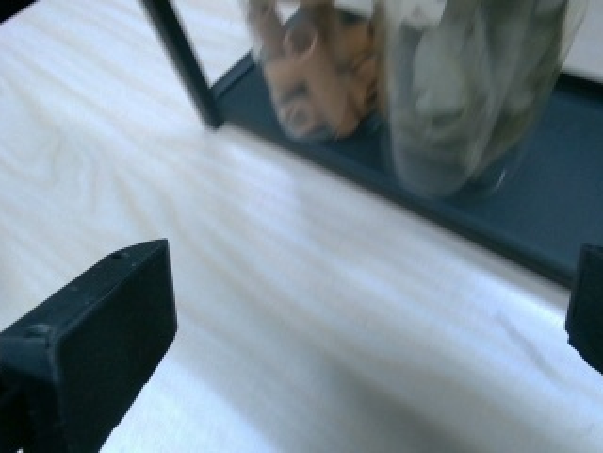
Relative to the camera, point column 185, row 285 sits at a depth of 19.9 cm.
The estimated depth of point column 462, row 185 from the camera is 17.4 cm.
The scene depth at point column 375, row 425 is 15.2 cm.
Measured from the camera, point column 315, row 83 is 17.8 cm away.
Point column 110, row 285 lies at roughly 7.1 cm from the camera.
Checking point column 293, row 193 against point column 522, row 51, the farther from the camera turns out to be point column 293, row 193.
